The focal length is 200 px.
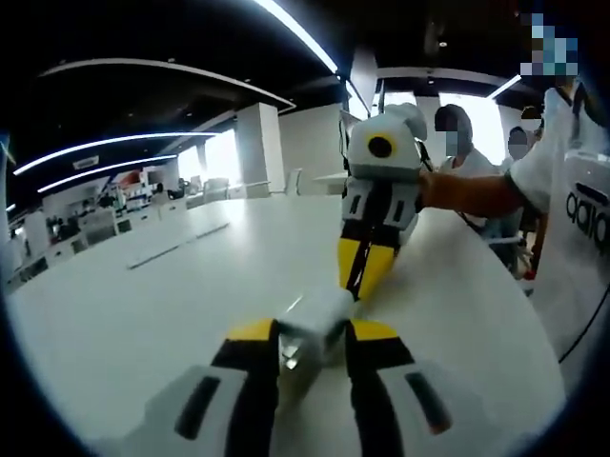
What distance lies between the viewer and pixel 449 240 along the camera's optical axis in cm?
26.1

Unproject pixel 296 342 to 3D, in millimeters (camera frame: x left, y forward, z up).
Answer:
(7, 109, -70)

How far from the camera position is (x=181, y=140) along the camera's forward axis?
5.032 metres

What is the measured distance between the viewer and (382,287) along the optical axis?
7.31 inches

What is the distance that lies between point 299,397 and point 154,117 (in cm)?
521.9

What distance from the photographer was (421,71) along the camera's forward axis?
2.610 meters

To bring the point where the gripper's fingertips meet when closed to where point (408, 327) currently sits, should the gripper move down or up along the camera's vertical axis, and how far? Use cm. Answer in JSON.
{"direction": "down", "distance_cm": 2.6}

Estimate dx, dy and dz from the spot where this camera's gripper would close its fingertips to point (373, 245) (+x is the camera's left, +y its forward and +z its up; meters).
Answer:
(-0.057, 0.041, 0.035)

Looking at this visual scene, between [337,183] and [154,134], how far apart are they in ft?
16.567

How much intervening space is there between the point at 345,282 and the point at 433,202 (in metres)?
0.212

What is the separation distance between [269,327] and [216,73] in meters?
3.626

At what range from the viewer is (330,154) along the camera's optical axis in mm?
4920

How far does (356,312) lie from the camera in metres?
0.156

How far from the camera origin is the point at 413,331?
12.1 centimetres

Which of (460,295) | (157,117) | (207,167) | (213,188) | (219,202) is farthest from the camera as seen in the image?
(207,167)

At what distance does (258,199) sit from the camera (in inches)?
38.32

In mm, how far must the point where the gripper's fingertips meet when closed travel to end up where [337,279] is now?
94

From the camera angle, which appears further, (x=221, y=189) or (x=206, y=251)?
(x=221, y=189)

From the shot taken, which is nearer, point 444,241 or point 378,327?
point 378,327

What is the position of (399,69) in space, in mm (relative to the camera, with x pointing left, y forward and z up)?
(-1776, 2708, 3103)

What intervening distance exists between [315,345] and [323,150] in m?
5.293

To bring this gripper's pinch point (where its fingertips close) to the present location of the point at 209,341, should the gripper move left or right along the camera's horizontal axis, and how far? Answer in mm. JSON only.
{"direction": "left", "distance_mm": 79}

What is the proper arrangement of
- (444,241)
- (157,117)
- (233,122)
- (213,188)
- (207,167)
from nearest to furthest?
1. (444,241)
2. (213,188)
3. (157,117)
4. (233,122)
5. (207,167)

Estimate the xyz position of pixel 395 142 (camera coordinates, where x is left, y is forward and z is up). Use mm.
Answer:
(-80, 164, 80)

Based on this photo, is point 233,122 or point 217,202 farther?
point 233,122

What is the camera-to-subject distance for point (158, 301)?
18.1cm

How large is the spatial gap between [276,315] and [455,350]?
0.148 m
